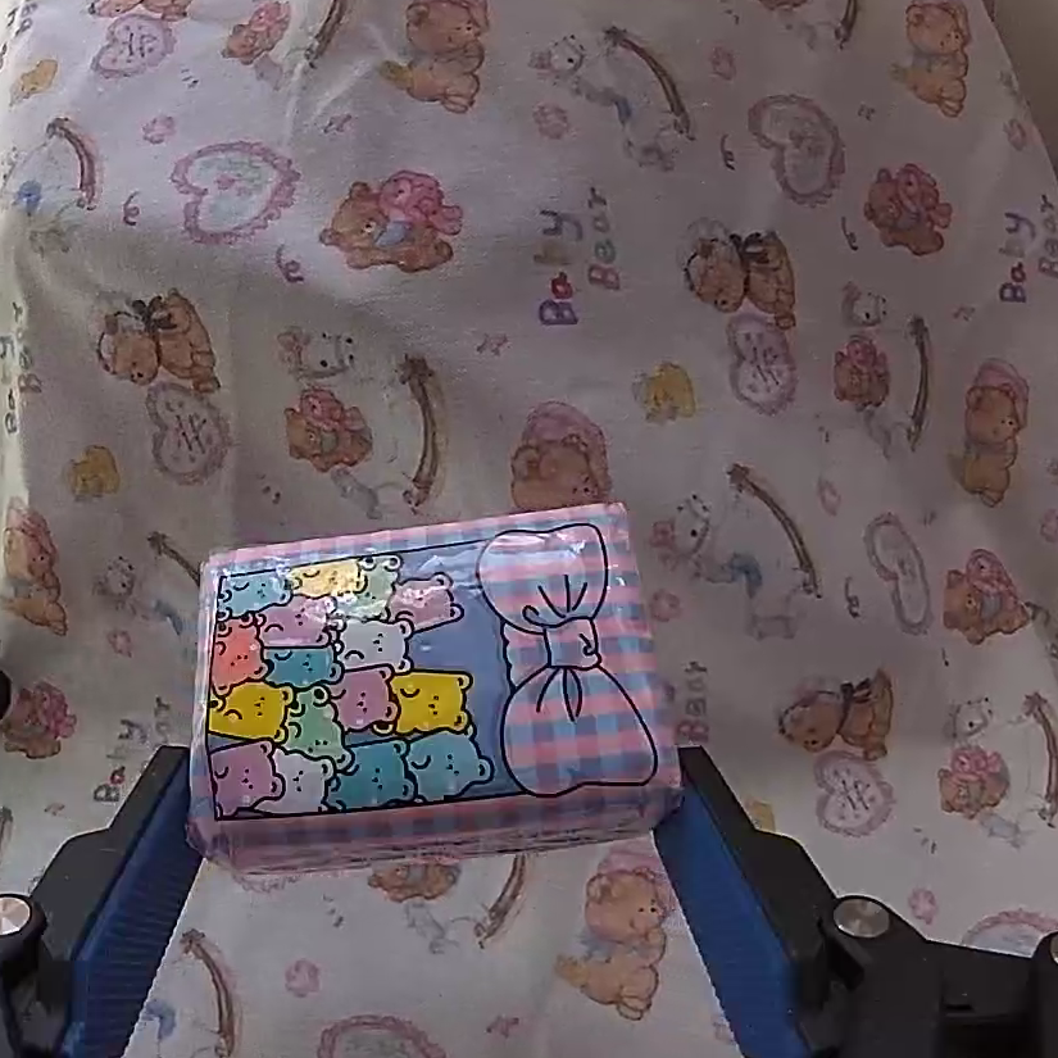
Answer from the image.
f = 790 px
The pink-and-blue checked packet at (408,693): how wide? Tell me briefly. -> Around 68 mm, I'd say.
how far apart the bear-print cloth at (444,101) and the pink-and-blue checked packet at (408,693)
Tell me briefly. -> Just about 156 mm.
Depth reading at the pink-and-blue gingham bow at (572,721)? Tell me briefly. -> Roughly 107 mm from the viewpoint.
